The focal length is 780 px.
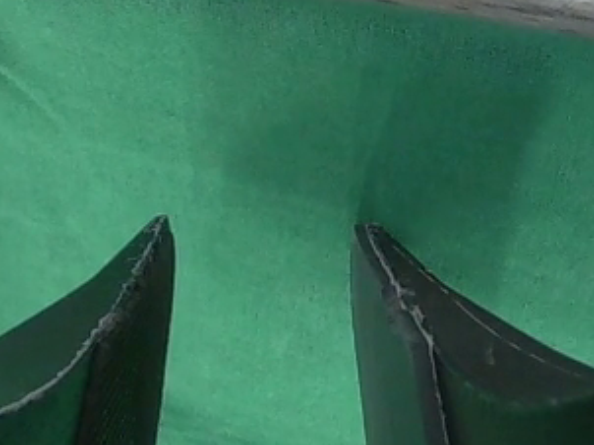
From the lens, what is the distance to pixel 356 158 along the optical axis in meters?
0.143

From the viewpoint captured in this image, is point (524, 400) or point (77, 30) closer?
point (524, 400)

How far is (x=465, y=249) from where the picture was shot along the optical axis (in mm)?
144

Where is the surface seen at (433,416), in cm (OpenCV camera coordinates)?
(1.3, 1.9, 7.8)

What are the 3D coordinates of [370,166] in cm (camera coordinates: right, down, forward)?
(1.4, -1.0, 14.2)

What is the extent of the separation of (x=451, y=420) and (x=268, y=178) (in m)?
0.086

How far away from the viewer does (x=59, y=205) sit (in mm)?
180

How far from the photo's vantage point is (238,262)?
6.65 inches

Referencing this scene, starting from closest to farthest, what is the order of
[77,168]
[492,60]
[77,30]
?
[492,60], [77,30], [77,168]

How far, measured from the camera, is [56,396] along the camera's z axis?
0.234ft

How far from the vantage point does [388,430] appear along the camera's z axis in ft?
0.343

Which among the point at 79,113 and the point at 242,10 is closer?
the point at 242,10

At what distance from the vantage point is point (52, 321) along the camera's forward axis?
0.317 feet

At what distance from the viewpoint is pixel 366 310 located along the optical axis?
124 mm

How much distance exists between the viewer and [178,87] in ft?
0.478

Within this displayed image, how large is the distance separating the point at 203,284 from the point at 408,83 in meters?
0.072

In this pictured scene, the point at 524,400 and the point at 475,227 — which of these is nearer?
the point at 524,400

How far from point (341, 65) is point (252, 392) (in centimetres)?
9.1

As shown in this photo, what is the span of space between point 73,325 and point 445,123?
70 mm

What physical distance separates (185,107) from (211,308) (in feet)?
0.172

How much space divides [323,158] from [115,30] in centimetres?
4.6

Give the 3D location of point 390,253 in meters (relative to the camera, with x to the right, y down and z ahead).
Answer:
(0.015, 0.005, 0.128)

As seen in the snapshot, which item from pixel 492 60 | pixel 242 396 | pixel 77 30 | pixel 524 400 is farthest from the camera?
pixel 242 396
